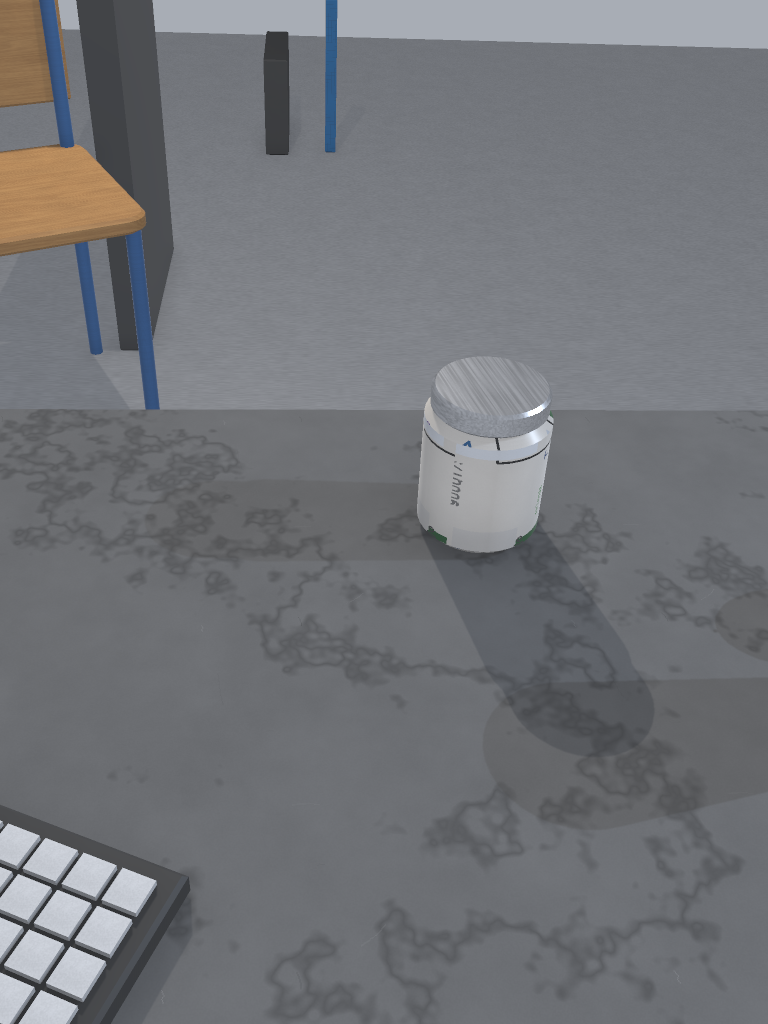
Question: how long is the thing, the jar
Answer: 0.117 m

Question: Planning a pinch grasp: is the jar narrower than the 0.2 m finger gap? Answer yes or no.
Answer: yes

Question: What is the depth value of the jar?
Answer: 0.589 m

